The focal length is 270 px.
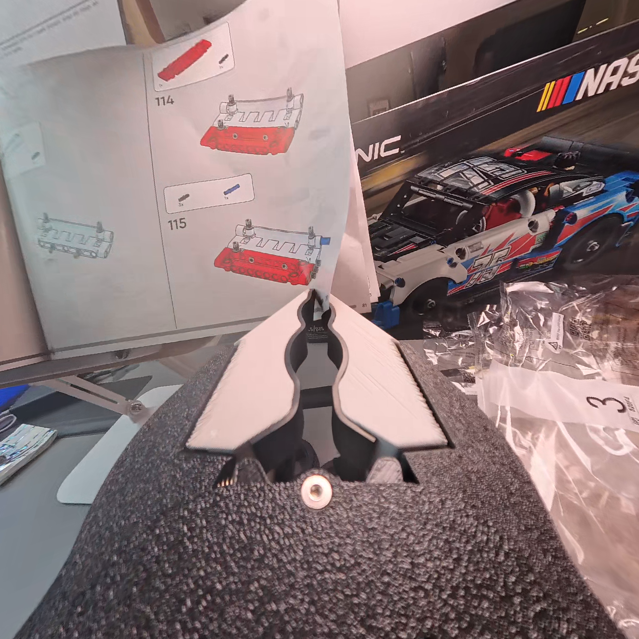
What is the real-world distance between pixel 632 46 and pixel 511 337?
8.33 inches

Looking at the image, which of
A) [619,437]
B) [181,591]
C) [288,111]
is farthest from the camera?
[619,437]

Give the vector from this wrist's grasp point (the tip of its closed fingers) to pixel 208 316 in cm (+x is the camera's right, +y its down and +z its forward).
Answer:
(-6.9, 1.3, 1.3)

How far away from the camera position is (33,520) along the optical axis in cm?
28.7

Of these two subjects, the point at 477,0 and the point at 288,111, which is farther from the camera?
the point at 477,0

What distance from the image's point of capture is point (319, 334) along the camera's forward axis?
16.30 inches

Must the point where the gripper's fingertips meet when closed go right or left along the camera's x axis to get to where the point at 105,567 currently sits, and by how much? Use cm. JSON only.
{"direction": "left", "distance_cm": 3.5}

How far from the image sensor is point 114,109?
0.538 feet

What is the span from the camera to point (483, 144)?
229 mm

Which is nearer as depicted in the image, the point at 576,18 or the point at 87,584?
the point at 87,584

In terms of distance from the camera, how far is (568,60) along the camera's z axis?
0.626 feet

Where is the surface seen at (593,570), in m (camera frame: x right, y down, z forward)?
(0.144, 0.133, 0.141)

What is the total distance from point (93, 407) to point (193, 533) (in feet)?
1.764

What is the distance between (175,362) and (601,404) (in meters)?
0.348

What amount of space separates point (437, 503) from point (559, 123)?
0.295m

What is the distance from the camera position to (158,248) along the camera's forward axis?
0.164 m

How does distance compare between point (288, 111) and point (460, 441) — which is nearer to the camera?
point (460, 441)

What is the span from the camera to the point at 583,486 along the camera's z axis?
0.168 metres

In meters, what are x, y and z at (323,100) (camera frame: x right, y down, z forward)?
(0.002, -0.119, 0.145)

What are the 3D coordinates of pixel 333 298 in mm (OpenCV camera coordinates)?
(7, -10, 124)

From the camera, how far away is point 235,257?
0.524 ft

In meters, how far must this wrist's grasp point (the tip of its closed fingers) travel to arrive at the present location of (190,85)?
0.150

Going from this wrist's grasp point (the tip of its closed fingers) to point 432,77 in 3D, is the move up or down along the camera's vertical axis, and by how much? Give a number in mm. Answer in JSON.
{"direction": "up", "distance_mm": 199}

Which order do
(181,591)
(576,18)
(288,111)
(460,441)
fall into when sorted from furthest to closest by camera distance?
(576,18), (288,111), (460,441), (181,591)

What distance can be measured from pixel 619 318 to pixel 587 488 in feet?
0.494

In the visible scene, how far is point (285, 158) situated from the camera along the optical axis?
0.154 meters

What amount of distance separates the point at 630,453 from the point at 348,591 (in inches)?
9.18
